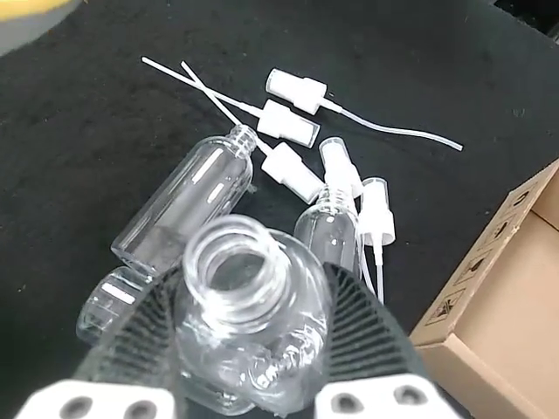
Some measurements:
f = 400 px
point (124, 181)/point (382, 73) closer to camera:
point (124, 181)
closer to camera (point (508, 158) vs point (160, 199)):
point (160, 199)
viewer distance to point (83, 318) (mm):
203
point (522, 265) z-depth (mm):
262
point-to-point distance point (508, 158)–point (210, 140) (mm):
211
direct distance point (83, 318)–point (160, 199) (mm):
72
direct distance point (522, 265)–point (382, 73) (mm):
167
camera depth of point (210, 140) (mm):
239
